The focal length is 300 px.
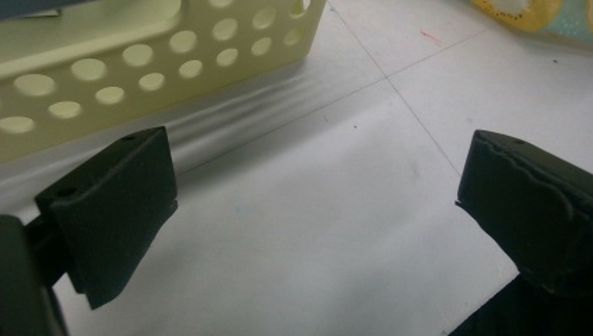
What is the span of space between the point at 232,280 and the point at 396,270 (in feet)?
0.216

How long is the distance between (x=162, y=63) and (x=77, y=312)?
0.090m

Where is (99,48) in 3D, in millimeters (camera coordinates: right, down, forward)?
(-58, -35, 89)

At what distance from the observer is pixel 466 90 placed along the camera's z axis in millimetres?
162

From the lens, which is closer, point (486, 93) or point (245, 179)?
point (245, 179)

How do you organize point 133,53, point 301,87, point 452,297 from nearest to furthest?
point 133,53, point 452,297, point 301,87

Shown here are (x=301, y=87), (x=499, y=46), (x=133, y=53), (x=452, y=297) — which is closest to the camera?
(x=133, y=53)

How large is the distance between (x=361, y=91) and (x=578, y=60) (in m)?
0.141

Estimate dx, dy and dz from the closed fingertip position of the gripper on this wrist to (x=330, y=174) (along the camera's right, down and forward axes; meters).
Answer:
(0.010, 0.007, 0.027)

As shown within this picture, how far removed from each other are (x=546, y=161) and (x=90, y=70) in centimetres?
13.0

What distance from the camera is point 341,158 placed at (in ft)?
0.454

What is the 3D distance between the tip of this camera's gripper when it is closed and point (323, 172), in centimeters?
2.9

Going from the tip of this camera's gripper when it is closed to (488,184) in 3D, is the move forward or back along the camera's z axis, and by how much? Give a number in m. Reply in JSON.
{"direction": "back", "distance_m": 0.029}

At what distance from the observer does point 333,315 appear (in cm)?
11.5

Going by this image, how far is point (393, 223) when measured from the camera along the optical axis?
5.16 inches

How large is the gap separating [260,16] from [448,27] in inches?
4.86

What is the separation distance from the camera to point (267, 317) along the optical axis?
0.112 m

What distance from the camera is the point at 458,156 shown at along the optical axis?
0.147m

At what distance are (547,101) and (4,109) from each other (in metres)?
0.242

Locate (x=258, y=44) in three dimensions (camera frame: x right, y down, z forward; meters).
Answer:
(-0.016, -0.051, 0.125)

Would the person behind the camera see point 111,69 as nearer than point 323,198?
Yes

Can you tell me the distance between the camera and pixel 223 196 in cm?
12.5

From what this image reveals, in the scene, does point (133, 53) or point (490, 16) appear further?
point (490, 16)

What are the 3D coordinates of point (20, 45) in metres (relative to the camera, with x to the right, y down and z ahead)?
(-0.122, -0.054, 0.134)

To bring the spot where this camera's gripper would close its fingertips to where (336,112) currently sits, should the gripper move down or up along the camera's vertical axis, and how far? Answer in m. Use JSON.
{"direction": "up", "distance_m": 0.022}

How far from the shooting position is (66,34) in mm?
139

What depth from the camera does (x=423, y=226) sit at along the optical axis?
132mm
